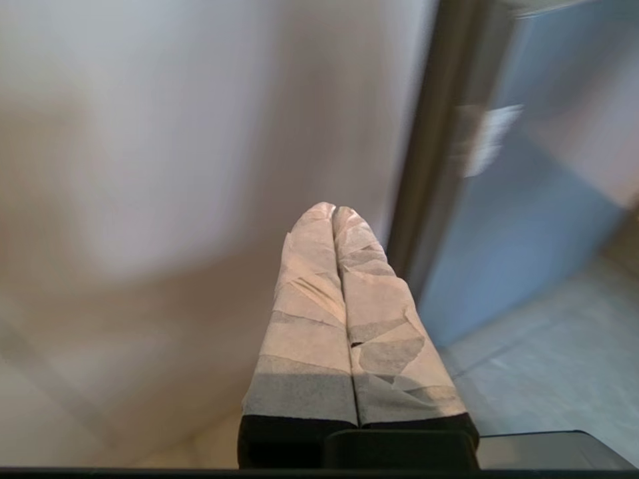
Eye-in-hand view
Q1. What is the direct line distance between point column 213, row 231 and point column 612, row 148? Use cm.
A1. About 64.3 cm, straight-line.

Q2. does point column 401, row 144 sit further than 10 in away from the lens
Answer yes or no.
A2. Yes.

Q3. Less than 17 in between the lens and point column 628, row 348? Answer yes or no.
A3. No.

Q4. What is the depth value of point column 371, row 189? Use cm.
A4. Close to 61.4 cm.

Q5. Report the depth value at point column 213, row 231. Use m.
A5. Estimated at 0.508 m.

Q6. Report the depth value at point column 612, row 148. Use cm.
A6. Maybe 72.8 cm.

